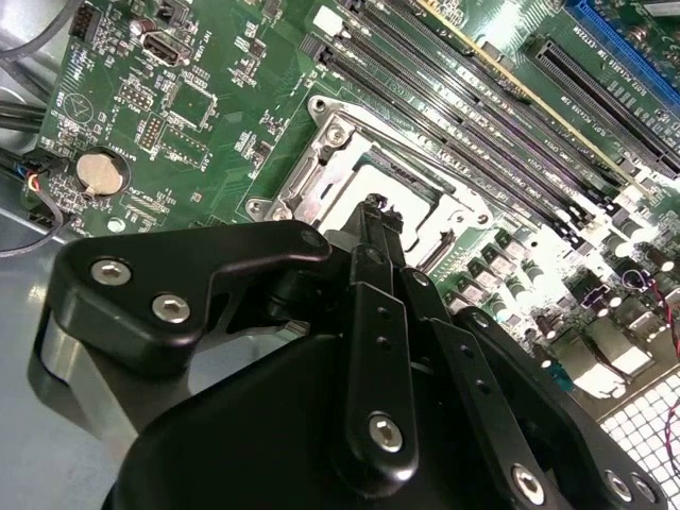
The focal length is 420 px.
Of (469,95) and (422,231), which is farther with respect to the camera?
(422,231)

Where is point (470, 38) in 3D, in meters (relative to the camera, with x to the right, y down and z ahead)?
(0.052, -0.085, 0.165)

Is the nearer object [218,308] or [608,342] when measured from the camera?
[218,308]

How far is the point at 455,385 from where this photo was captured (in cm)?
8.3

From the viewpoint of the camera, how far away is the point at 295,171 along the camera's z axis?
18.8 cm

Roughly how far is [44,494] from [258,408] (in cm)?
10.8

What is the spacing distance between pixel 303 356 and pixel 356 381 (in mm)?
14

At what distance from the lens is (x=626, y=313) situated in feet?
0.728

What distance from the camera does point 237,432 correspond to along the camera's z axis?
6.2 centimetres

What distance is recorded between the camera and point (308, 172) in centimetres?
18.5

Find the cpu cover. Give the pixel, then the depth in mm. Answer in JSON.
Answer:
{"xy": [319, 169], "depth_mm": 185}

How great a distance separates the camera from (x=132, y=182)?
194 millimetres

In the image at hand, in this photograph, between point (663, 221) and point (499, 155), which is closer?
point (499, 155)

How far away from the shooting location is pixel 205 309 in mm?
75

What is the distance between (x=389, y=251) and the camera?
5.32 inches

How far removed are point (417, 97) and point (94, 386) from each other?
153 millimetres

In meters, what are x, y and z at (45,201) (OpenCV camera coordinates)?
(-0.128, -0.022, 0.181)

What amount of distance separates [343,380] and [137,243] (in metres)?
0.047
